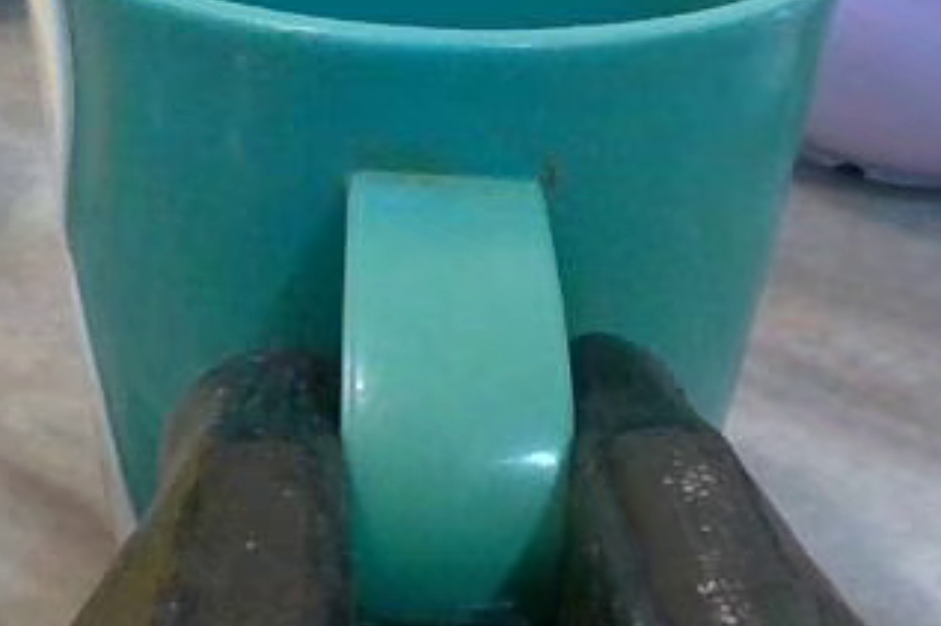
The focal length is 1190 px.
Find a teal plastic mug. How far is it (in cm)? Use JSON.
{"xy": [425, 105], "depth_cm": 9.5}
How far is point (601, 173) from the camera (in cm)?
10.1
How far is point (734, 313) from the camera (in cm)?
13.2
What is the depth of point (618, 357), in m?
0.093
